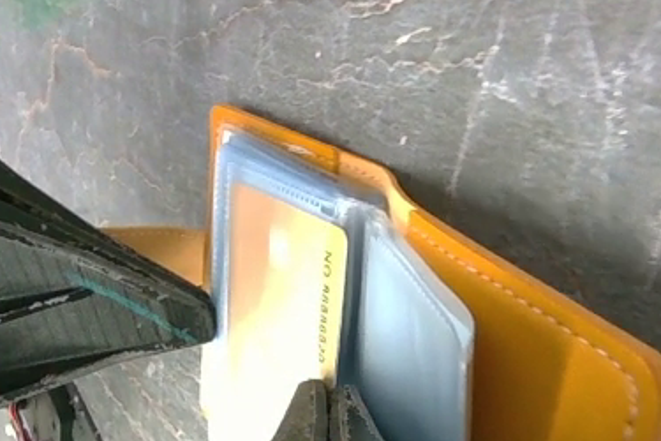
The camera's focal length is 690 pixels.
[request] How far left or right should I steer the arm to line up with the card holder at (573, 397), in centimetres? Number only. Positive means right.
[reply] 3.5
